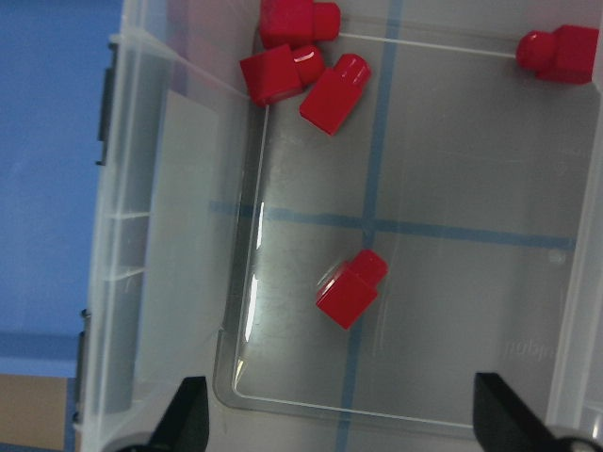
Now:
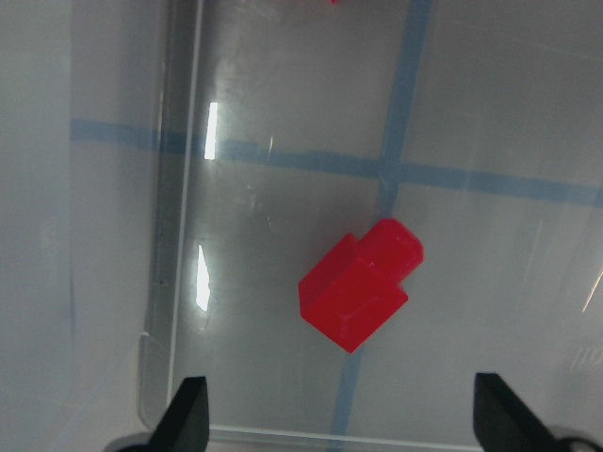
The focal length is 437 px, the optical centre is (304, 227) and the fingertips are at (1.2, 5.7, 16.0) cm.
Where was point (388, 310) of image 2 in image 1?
[367, 301]
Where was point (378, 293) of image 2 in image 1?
[360, 291]
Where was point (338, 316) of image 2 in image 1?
[338, 306]
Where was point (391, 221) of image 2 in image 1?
[368, 251]
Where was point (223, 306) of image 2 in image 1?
[271, 309]
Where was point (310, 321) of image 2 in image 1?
[323, 309]
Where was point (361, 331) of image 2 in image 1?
[351, 315]
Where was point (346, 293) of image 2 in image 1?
[342, 290]
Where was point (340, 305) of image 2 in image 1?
[339, 299]
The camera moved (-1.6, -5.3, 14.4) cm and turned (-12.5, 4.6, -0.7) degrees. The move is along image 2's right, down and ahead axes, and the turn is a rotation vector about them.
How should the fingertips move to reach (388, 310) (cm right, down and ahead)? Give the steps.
In image 1: (367, 301)
Lens distortion: small
Corrected for the turn = (367, 301) rotated by (12.5, -4.6, 0.7) degrees = (330, 205)
Disparity in y = 205 - 310 = -105 px
Pixels from centre = 205 - 227 = -22 px
Depth = (focal length · move down - pixels from centre · move ahead) / disparity = (437 · (-5.3) - (-22) · 14.4) / (-105) = (-2316.1 - (-316.8)) / (-105) = -1999.3 / (-105) = 19.0 cm
Right of the camera = (x - centre x) · depth / focal length = (388 - 304) · 19.0 / 437 = 3.7 cm
Down from the camera = (y - centre y) · depth / focal length = (310 - 227) · 19.0 / 437 = 3.6 cm
Offset = (right, down, depth) - fingertips = (3.7, 3.6, 19.0) - (1.2, 5.7, 16.0) = (2.5, -2.1, 3.0) cm
Between the fingers? no
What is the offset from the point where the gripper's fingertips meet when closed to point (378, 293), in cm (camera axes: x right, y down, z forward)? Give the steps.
In image 1: (360, 291)
Lens distortion: small
Corrected for the turn = (360, 291) rotated by (12.5, -4.6, 0.7) degrees = (324, 195)
Disparity in y = 195 - 293 = -98 px
Pixels from centre = 195 - 227 = -32 px
Depth = (focal length · move down - pixels from centre · move ahead) / disparity = (437 · (-5.3) - (-32) · 14.4) / (-98) = (-2316.1 - (-460.8)) / (-98) = -1855.3 / (-98) = 18.9 cm
Right of the camera = (x - centre x) · depth / focal length = (378 - 304) · 18.9 / 437 = 3.2 cm
Down from the camera = (y - centre y) · depth / focal length = (293 - 227) · 18.9 / 437 = 2.9 cm
Offset = (right, down, depth) - fingertips = (3.2, 2.9, 18.9) - (1.2, 5.7, 16.0) = (2.0, -2.8, 2.9) cm
Between the fingers? no
